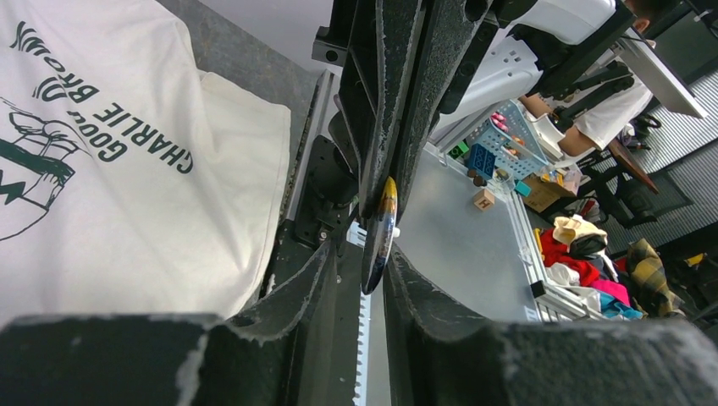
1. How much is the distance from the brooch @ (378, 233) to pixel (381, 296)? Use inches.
~14.0 in
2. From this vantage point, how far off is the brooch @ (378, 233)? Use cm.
~12.3 cm
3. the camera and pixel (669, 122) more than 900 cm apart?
No
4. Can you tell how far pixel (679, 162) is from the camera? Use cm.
~347.3 cm
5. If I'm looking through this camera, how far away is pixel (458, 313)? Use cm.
~7.8 cm
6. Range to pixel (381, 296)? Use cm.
~46.1 cm
